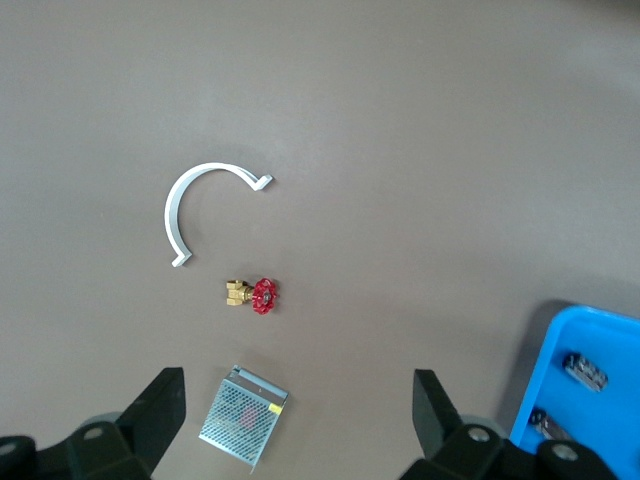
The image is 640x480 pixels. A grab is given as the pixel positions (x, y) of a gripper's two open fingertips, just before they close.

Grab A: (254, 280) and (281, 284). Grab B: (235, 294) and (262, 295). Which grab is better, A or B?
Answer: A

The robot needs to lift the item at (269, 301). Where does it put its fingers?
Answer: [[264, 264], [267, 323]]

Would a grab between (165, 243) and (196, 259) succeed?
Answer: No

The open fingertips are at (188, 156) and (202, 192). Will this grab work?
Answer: Yes

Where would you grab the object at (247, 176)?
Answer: [[182, 171], [195, 187]]

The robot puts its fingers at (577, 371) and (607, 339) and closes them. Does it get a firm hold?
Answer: No

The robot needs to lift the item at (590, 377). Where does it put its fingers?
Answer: [[567, 380], [594, 354]]

